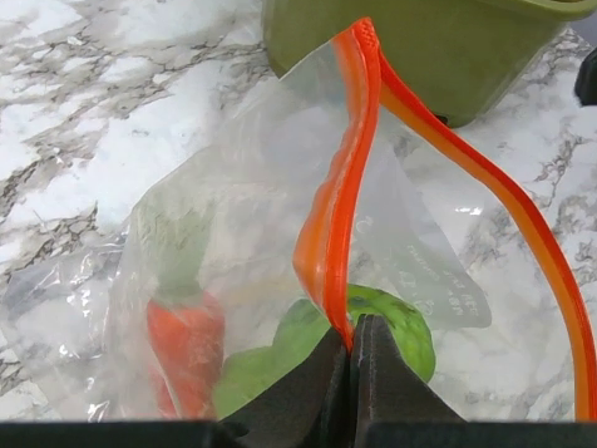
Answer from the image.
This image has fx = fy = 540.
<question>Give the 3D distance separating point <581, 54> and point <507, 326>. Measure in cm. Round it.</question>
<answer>40 cm</answer>
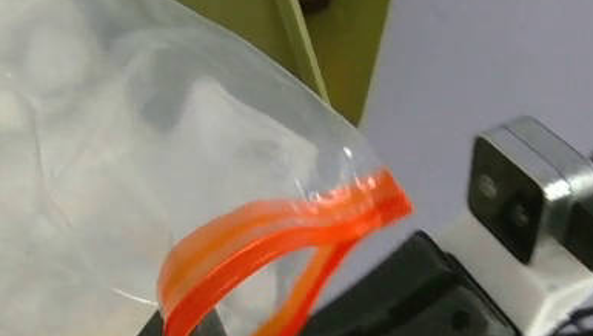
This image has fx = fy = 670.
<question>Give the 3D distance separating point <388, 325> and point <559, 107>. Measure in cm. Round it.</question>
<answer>59 cm</answer>
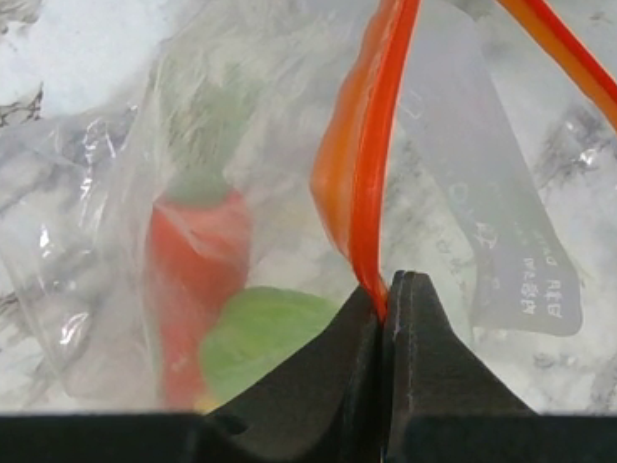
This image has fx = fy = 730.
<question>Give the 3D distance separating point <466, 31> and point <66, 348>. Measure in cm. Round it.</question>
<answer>31 cm</answer>
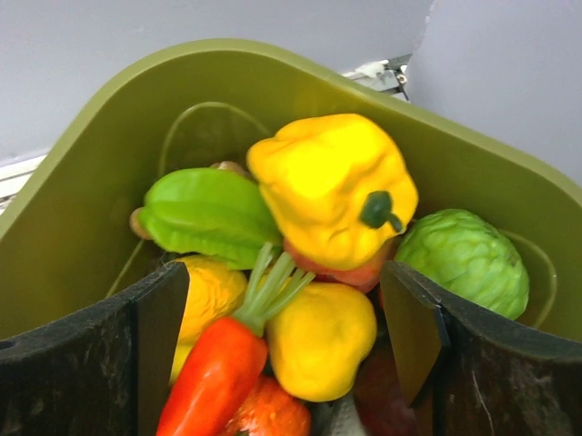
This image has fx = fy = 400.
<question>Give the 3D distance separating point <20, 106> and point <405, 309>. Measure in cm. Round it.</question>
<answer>33 cm</answer>
